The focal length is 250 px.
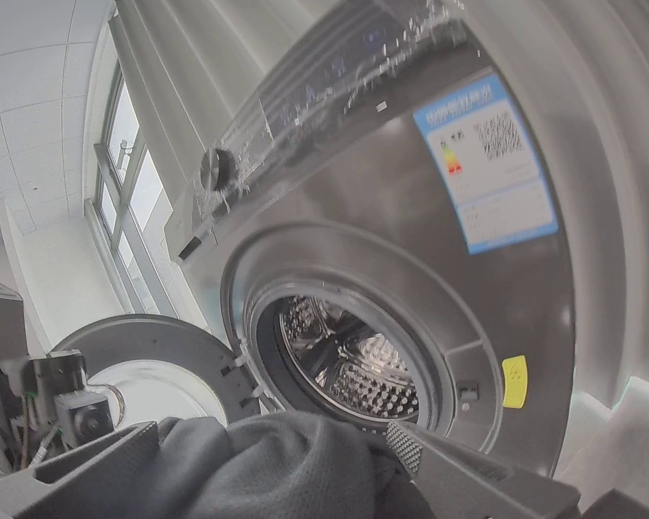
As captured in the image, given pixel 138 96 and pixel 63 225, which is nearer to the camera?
pixel 138 96

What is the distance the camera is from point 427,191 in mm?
184

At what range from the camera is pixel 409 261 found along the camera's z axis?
0.211 meters

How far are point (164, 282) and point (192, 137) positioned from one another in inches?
76.41

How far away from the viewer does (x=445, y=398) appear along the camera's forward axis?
0.745 ft

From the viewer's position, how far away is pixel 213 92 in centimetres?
78.4

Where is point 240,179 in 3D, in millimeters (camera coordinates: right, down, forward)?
(-95, -96, 275)

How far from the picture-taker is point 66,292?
228.7 centimetres

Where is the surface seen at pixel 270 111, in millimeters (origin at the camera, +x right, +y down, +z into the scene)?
(-47, -150, 230)

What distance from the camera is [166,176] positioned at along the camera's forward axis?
106.3cm

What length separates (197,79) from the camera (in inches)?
31.31

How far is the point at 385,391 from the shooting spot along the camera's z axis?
459mm

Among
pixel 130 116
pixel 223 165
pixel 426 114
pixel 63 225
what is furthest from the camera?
pixel 63 225

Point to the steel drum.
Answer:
[348,367]

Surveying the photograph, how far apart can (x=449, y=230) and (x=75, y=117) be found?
10.406 feet

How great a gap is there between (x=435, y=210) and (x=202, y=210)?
310mm

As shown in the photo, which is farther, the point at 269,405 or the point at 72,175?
the point at 72,175

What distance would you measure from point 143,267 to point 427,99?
2.931m
